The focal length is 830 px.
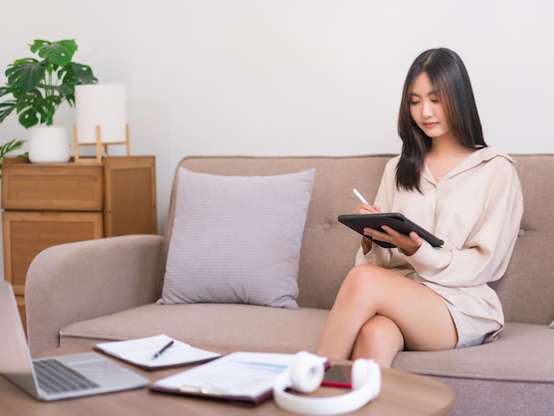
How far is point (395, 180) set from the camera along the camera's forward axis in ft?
8.08

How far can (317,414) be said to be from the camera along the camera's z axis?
1294 mm

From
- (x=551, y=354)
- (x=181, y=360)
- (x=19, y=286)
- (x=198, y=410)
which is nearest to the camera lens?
(x=198, y=410)

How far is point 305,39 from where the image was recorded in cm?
319

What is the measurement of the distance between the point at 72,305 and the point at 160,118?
48.3 inches

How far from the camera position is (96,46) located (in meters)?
3.60

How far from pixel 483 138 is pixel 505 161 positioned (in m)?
0.31

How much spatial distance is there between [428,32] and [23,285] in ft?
5.84

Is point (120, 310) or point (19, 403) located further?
point (120, 310)

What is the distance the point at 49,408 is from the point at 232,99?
212 cm

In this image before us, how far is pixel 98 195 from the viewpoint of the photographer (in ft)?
10.0

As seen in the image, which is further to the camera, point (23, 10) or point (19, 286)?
point (23, 10)

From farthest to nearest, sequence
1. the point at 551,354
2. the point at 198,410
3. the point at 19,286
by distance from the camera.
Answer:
1. the point at 19,286
2. the point at 551,354
3. the point at 198,410

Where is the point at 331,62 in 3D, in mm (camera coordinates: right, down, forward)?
(207, -551, 3143)

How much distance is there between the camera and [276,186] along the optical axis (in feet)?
8.88

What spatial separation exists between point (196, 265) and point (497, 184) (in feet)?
3.20

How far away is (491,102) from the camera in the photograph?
113 inches

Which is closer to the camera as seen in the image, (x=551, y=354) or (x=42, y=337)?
(x=551, y=354)

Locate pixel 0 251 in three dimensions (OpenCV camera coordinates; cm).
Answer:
(-129, 20, 387)

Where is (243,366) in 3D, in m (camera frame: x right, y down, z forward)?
(-0.06, 0.29, 1.53)

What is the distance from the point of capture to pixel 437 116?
236 centimetres

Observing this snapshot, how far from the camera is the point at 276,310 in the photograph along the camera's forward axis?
2.55 meters

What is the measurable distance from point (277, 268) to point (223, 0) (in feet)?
4.17
